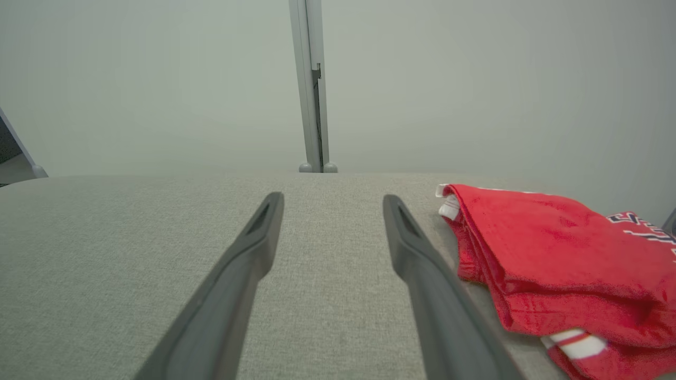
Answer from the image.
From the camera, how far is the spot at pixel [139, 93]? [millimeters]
676 millimeters
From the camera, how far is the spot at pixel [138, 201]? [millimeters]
369 millimeters
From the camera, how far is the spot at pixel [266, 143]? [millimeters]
713 millimeters
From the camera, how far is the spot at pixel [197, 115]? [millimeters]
692 millimeters
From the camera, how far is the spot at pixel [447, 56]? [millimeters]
561 millimeters
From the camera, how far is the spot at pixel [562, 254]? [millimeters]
185 millimeters
